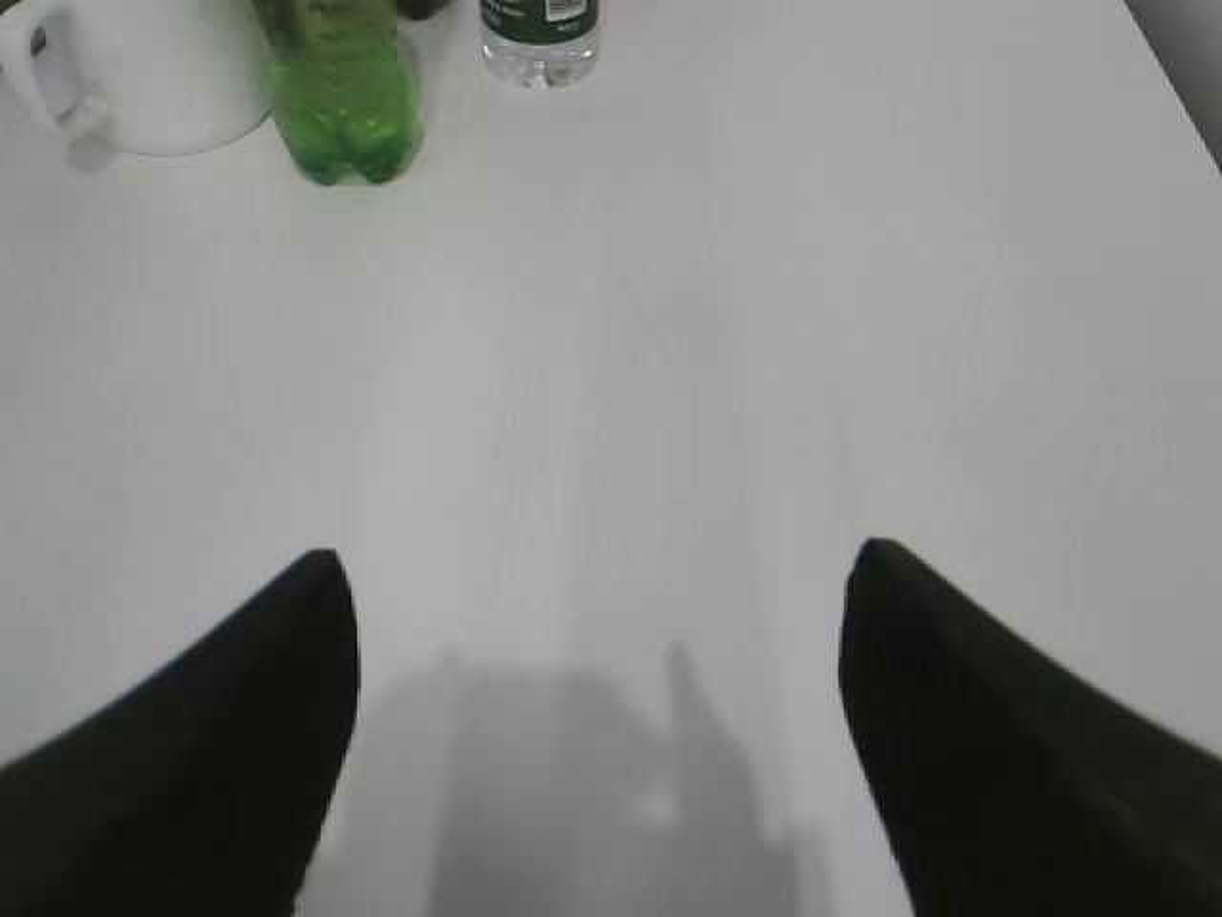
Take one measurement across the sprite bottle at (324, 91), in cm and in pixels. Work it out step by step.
Physical span ≈ 5.4 cm
Edge pixels: (273, 100), (410, 76)
Span in the image = √((410 - 273)² + (100 - 76)²) = 139 px
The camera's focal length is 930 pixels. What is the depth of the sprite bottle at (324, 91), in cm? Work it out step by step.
Depth = focal length · physical span / span in the image = 930 · 5.4 / 139 = 36.1 cm
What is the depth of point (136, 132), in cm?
39.4
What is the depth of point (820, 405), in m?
0.339
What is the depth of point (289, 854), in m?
0.099
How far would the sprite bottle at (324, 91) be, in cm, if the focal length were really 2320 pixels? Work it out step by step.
Depth = focal length · physical span / span in the image = 2320 · 5.4 / 139 = 90.1 cm
